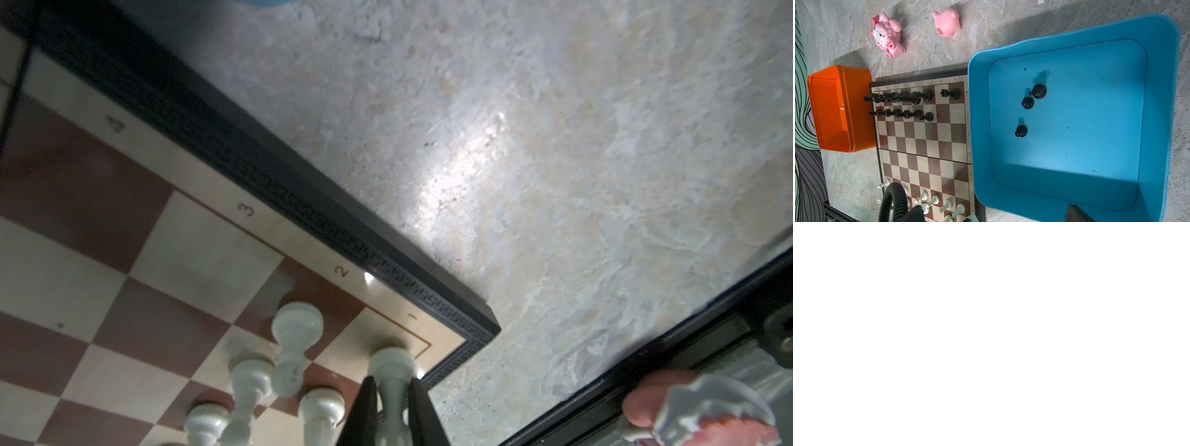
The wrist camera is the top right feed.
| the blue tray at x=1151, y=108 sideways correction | 15.0 cm to the right. |
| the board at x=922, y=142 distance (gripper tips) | 25.1 cm. |
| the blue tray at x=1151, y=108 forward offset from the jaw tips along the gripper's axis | 7.6 cm. |
